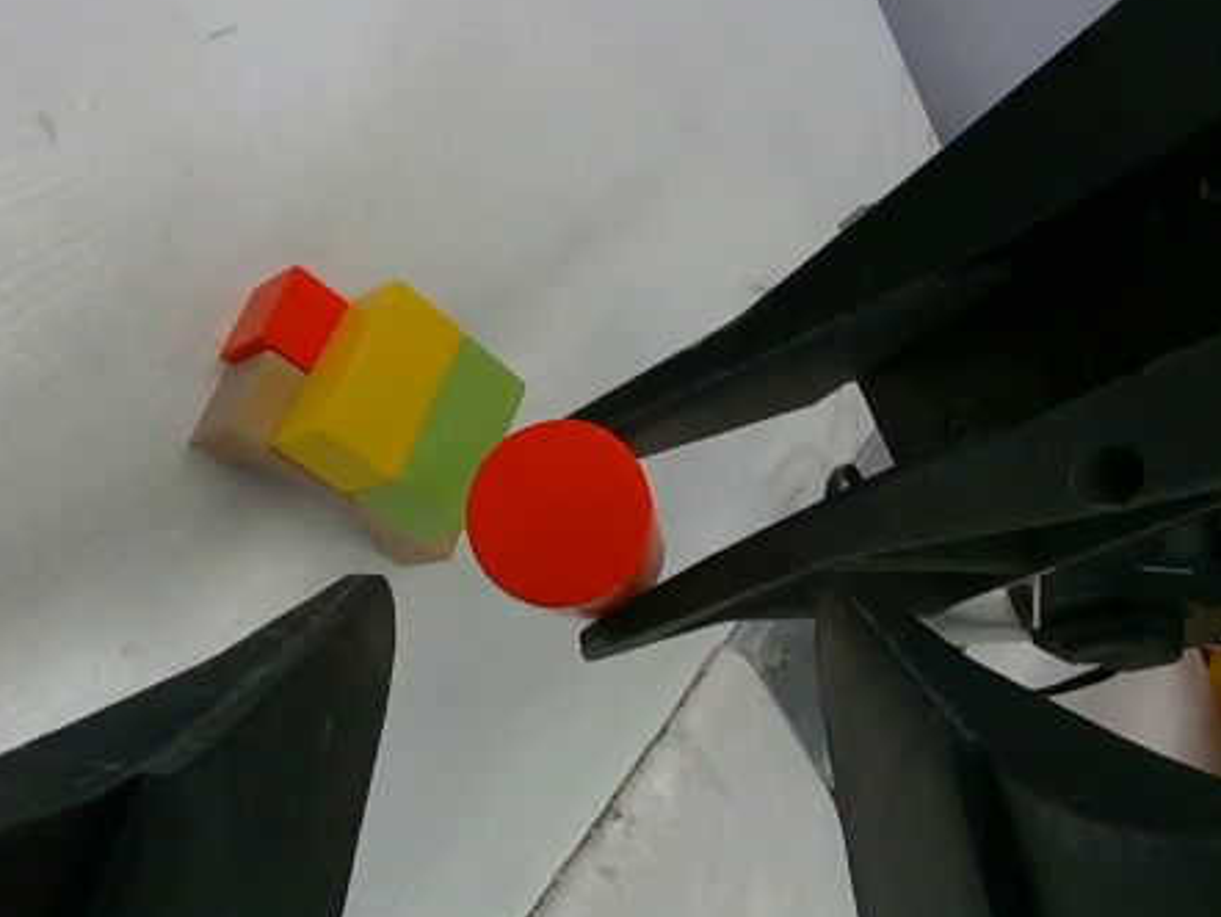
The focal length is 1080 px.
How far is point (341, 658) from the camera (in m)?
0.125
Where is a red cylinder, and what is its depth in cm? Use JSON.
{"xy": [564, 515], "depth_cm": 14.2}
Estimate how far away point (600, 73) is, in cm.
43.0
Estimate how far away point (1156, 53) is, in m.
0.149
